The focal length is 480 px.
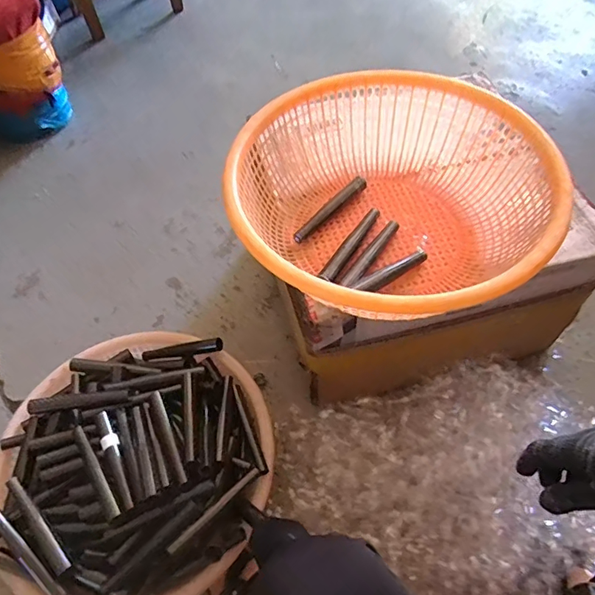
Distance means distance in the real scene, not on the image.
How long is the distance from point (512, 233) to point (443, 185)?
14.4 cm

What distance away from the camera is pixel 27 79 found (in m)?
1.158

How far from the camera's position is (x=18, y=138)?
4.151 ft

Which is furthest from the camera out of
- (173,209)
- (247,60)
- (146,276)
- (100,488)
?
(247,60)

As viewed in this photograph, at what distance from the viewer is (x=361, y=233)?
2.181 ft

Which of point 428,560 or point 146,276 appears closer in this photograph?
point 428,560

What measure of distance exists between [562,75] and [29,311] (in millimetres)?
1505

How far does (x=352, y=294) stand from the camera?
484 mm

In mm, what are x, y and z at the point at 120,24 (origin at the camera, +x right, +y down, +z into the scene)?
(-570, -878, 1538)

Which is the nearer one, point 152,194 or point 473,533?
point 473,533

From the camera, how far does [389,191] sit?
2.390 feet

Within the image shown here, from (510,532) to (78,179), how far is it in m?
1.158

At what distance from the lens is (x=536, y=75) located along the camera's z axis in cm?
134.3

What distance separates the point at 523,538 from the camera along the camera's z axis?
668 millimetres

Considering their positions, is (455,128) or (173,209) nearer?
(455,128)

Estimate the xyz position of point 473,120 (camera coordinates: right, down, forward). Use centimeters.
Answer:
(25.2, -25.3, 68.2)

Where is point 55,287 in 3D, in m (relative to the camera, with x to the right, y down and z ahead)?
(-0.520, -0.021, 1.027)

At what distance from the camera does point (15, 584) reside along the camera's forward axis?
0.603m

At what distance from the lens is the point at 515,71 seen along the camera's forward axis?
4.376ft

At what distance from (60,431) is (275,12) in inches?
55.57

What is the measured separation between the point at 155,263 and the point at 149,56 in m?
0.756

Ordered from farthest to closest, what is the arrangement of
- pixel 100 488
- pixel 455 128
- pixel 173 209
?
pixel 173 209
pixel 455 128
pixel 100 488

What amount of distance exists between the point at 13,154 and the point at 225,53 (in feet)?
2.177
